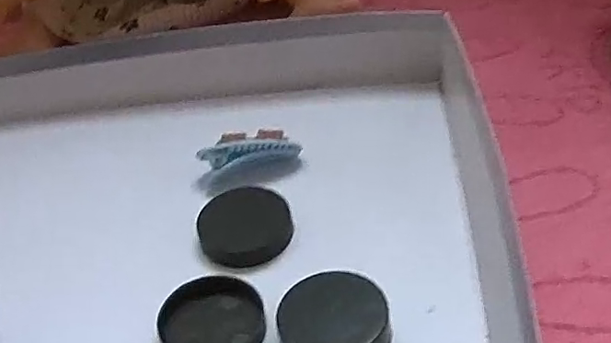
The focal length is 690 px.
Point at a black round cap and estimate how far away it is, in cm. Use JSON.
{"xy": [209, 324], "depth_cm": 21.1}
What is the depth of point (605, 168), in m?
0.231
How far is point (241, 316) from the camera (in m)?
0.209
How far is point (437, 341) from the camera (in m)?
0.195
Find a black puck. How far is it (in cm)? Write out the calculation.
Position in the image: (332, 319)
Opposite edges: (278, 333), (388, 319)
Apparent size = sqrt((388 - 278)^2 + (333 - 319)^2) = 111 px
True size: about 3.2 cm
Distance from the camera = focal length * true size / apparent size = 690 * 3.2 / 111 = 19.9 cm
